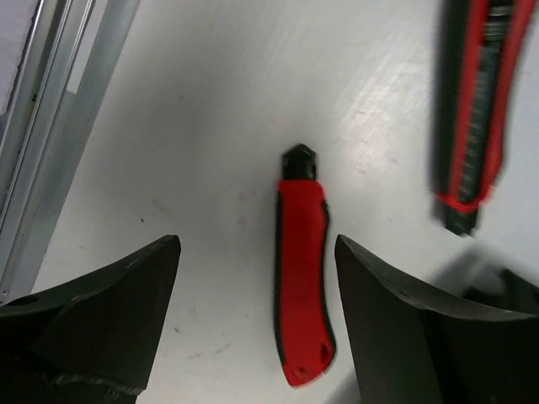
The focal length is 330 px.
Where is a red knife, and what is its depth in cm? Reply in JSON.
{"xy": [301, 282], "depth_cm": 20.1}
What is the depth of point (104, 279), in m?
0.09
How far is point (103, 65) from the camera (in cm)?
18.6
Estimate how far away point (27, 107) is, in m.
0.19
